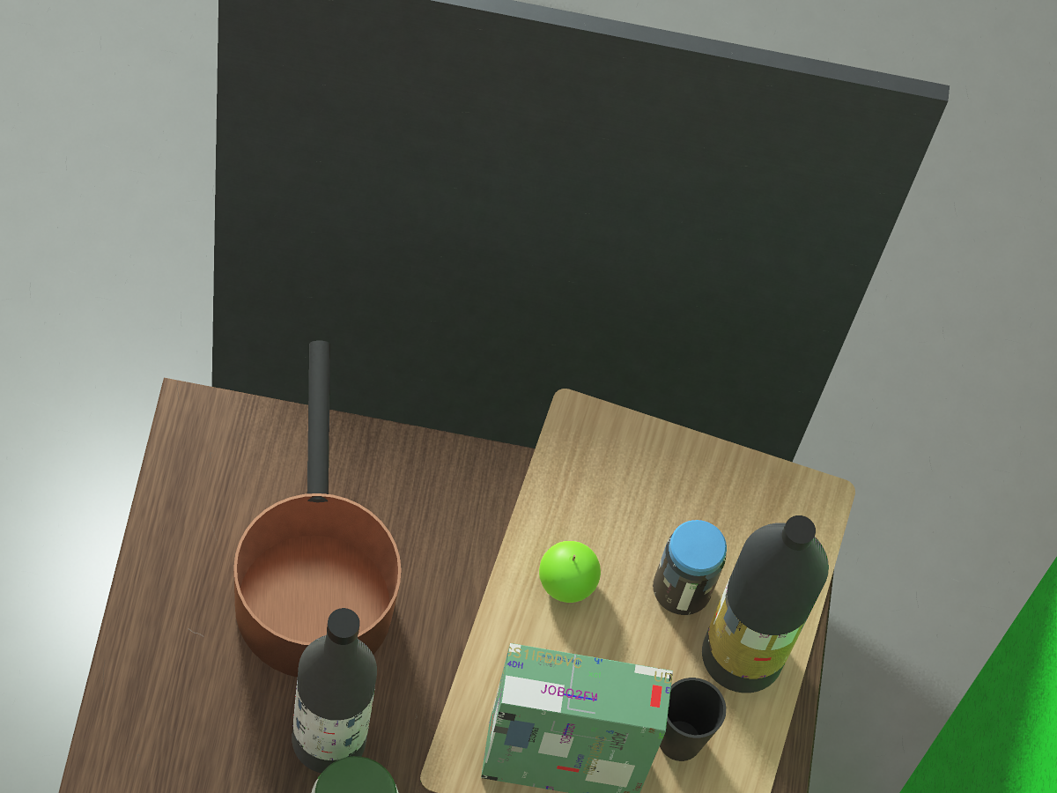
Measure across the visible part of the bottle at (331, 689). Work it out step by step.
Real size ≈ 7.3 cm
Opposite edges: (297, 686), (372, 694)
Size in pixels = √((372 − 297)² + (694 − 686)²) = 75 px
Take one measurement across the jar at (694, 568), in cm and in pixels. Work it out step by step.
Real size ≈ 6.3 cm
Opposite edges: (661, 556), (718, 578)
Size in pixels = √((718 − 661)² + (578 − 556)²) = 61 px
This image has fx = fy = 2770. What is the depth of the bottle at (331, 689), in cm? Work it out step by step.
Distance from the camera = focal length × real size / size in pixels = 2770 × 7.3 / 75 = 269.6 cm
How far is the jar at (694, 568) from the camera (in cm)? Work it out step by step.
Distance from the camera = focal length × real size / size in pixels = 2770 × 6.3 / 61 = 286.1 cm
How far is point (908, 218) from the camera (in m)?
4.257
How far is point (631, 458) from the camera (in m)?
3.018
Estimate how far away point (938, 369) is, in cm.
413.6
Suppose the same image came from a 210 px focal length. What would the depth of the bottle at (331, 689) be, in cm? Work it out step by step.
Distance from the camera = focal length × real size / size in pixels = 210 × 7.3 / 75 = 20.4 cm
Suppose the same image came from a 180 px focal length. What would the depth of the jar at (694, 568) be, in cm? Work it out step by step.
Distance from the camera = focal length × real size / size in pixels = 180 × 6.3 / 61 = 18.6 cm
